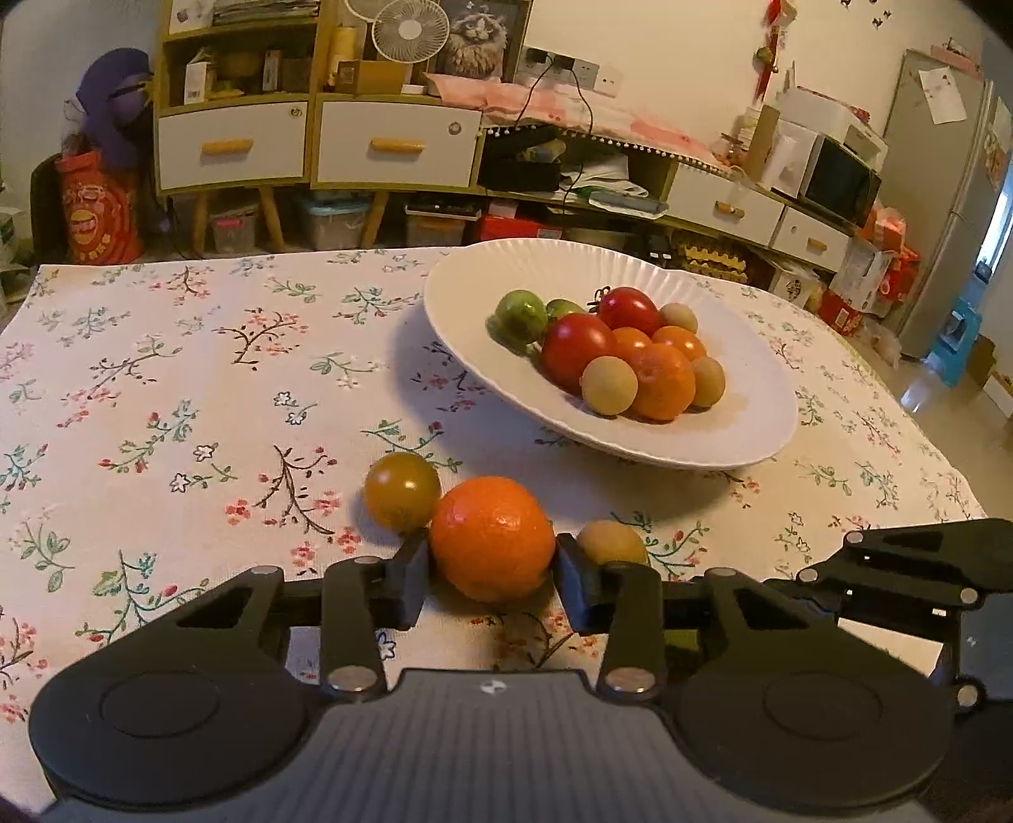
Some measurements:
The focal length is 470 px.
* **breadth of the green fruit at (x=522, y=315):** 1.0 inches
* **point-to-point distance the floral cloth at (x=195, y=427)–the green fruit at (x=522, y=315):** 6.4 inches
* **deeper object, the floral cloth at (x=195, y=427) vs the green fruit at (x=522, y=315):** the green fruit
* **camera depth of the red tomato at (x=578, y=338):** 8.8 inches
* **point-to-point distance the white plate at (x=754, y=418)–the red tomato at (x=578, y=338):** 4.0 inches
